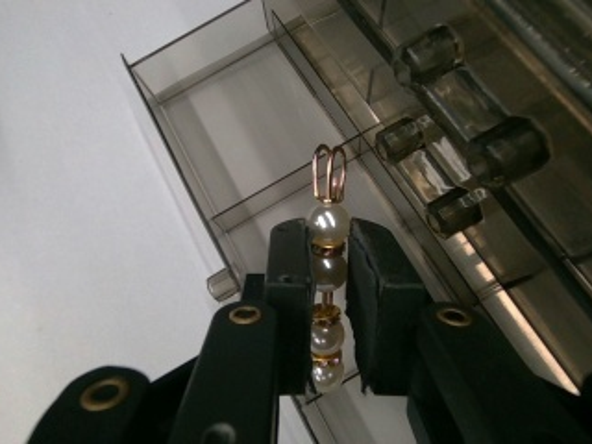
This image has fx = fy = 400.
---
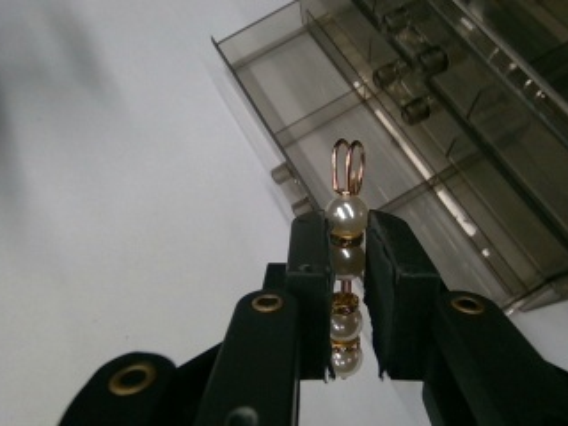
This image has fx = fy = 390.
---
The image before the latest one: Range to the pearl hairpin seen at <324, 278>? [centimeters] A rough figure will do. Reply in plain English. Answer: The pearl hairpin seen at <324, 278> lies at roughly 10 cm from the camera.
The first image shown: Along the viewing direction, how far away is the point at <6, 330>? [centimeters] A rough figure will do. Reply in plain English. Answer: Measured from the camera, the point at <6, 330> is 16 cm away.
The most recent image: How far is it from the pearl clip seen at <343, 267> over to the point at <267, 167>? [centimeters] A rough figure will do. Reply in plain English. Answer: The vector from the pearl clip seen at <343, 267> to the point at <267, 167> has a length of 15 cm.
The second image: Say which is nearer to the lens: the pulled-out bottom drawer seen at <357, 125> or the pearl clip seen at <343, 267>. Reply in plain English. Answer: In the comparison between the pulled-out bottom drawer seen at <357, 125> and the pearl clip seen at <343, 267>, the closer to the camera is the pearl clip.
